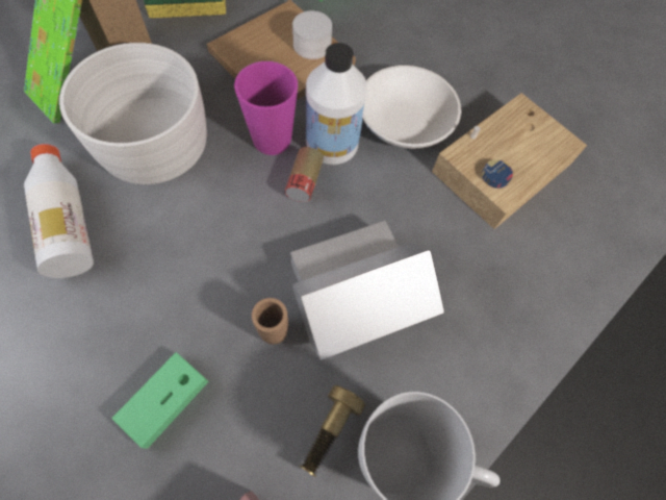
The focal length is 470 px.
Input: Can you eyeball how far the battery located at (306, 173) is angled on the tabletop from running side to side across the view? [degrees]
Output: 75 deg
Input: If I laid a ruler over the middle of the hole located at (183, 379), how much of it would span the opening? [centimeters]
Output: 1.1 cm
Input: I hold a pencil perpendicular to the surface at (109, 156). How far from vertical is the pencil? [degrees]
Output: 88 deg
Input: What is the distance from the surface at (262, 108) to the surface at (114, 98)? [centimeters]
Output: 23.2 cm
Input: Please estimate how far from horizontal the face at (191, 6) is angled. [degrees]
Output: 89 deg
